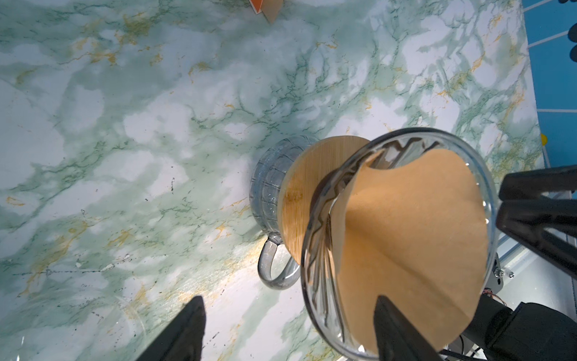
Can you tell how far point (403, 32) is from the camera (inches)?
11.7
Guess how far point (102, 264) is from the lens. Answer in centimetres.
22.8
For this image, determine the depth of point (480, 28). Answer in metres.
0.338
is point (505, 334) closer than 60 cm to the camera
yes
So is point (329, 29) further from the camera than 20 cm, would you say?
yes
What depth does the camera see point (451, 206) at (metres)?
0.136
